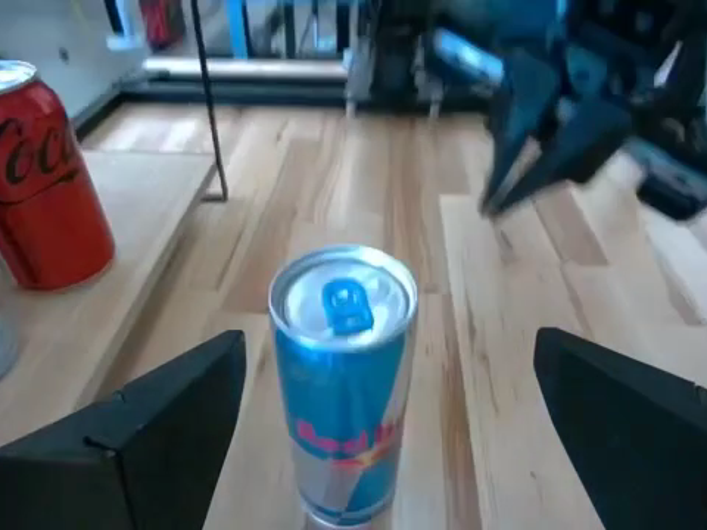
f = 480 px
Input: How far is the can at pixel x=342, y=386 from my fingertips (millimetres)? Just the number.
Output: 53
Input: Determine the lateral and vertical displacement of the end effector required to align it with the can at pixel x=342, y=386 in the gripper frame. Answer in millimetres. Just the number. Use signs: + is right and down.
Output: [-13, 35]
